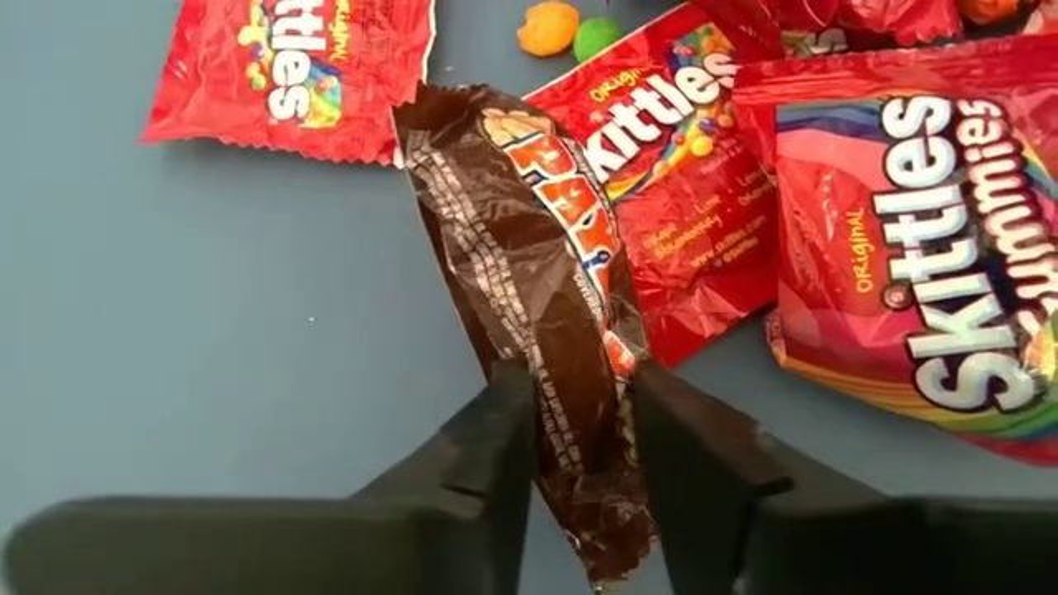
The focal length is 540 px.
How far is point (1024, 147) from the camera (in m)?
0.094
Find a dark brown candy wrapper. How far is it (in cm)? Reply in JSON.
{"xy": [519, 220], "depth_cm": 9.5}
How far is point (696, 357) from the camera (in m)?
0.119
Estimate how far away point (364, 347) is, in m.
0.126
